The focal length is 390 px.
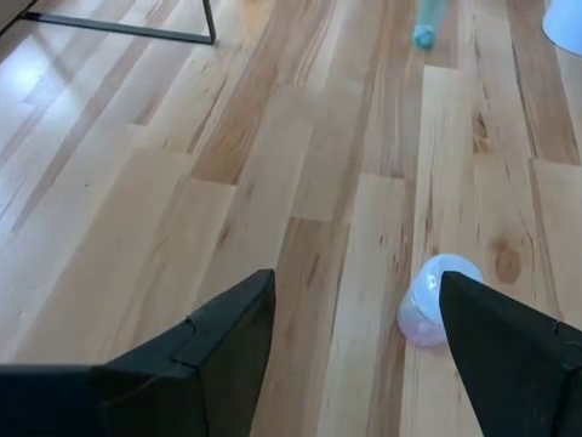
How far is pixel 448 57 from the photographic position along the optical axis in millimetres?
373

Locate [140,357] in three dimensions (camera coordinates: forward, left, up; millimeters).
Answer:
(63, 23, -22)

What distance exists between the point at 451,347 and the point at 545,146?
11.29 inches

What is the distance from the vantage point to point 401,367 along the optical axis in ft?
0.727

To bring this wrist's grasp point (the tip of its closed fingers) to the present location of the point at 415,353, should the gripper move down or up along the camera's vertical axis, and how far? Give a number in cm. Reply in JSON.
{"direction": "down", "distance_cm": 6.0}

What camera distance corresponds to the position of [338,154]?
31.0 centimetres

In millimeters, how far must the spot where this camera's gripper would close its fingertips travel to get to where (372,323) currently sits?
139

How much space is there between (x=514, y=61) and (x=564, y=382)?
0.401 m

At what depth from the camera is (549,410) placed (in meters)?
0.059

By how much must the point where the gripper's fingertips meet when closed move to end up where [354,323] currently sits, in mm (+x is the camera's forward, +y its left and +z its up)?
(130, -18, -44)

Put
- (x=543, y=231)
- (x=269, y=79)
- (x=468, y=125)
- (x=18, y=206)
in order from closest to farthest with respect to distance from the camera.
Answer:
1. (x=543, y=231)
2. (x=18, y=206)
3. (x=468, y=125)
4. (x=269, y=79)

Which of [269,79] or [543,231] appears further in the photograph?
[269,79]

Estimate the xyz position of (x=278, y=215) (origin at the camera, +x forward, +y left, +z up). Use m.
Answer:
(0.282, 0.008, 0.002)

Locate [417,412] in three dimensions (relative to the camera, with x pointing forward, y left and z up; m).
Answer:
(0.208, -0.070, -0.107)

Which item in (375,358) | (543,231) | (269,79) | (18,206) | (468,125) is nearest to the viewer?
(375,358)

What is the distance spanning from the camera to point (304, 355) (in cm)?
22.9

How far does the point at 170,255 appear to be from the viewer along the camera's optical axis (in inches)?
10.60

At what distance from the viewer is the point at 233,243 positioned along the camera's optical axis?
272mm

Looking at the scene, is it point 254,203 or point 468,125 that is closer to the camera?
point 254,203

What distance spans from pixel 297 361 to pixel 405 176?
0.158 metres

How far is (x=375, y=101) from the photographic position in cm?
34.2

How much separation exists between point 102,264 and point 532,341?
262 millimetres

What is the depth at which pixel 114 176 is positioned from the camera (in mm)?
308

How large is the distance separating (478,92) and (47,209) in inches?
14.25

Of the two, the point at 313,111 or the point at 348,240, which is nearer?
the point at 348,240

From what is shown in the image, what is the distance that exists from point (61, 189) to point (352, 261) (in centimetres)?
21.8

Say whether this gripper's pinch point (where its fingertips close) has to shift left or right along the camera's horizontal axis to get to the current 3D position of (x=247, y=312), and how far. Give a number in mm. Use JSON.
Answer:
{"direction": "left", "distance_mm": 30}
